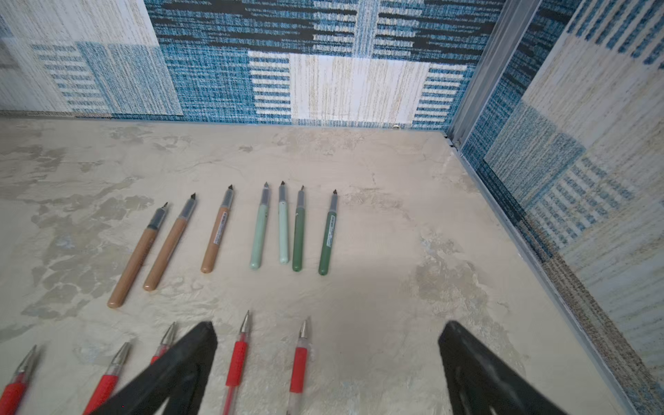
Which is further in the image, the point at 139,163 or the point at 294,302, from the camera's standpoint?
the point at 139,163

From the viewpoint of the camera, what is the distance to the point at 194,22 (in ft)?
1.215

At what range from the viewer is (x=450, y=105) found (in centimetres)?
47.7

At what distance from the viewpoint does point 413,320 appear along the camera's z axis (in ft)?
0.766

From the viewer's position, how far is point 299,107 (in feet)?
1.540

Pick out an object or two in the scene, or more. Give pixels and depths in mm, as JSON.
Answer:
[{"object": "red-grip pens", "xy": [237, 359], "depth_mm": 194}]

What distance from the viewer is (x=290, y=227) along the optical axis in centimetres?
29.4

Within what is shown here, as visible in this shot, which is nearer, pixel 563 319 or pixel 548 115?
pixel 563 319

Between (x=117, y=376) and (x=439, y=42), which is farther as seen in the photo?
(x=439, y=42)

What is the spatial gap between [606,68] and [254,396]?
475mm

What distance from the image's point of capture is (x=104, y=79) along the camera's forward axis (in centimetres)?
41.3

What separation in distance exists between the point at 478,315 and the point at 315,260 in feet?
0.585

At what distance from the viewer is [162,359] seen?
7.2 centimetres

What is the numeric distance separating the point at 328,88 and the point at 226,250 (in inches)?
13.17

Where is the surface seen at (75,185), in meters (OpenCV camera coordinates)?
(-0.339, -0.024, 0.313)

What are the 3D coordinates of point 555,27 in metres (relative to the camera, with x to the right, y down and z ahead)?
(0.309, -0.226, 0.317)

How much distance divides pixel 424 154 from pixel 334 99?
7.81 inches

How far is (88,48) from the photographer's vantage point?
382mm
